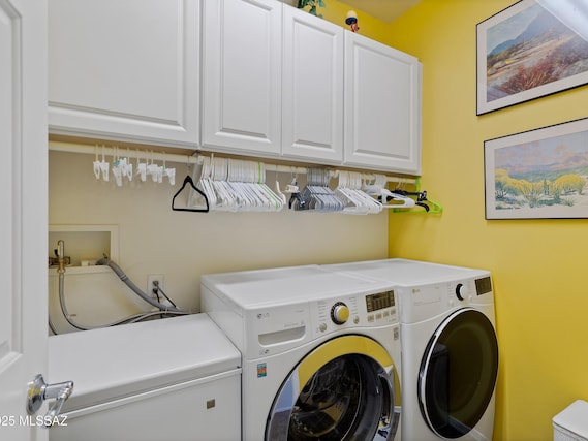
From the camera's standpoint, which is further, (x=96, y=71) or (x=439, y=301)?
(x=439, y=301)

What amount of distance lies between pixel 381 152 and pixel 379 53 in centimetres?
58

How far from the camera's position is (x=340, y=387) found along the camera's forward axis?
133 cm

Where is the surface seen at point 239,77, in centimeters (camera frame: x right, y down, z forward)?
(-24, -63, 139)

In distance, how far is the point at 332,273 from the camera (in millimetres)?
1705

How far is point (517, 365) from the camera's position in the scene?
5.10ft

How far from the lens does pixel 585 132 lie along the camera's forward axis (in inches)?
51.3

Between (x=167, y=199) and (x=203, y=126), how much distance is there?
1.55 ft

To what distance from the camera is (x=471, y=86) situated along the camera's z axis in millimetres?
1758

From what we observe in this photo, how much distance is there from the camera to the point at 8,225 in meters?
0.59

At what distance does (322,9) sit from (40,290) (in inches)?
85.5

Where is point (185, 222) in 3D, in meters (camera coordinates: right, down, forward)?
(-0.56, 0.01, 1.64)

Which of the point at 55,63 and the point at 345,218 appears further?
the point at 345,218

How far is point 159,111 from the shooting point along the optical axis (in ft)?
4.12

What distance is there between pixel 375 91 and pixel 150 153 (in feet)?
4.10

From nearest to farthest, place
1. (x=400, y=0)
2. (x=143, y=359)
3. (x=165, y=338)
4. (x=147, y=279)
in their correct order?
(x=143, y=359), (x=165, y=338), (x=147, y=279), (x=400, y=0)

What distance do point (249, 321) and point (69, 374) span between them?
1.81 ft

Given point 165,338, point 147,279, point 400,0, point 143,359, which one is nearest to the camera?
point 143,359

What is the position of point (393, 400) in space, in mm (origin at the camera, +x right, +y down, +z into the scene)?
(416, 750, 1279)

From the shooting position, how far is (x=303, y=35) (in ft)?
5.08

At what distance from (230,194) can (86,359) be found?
769 mm

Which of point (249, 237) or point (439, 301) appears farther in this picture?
point (249, 237)

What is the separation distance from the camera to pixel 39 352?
2.33ft
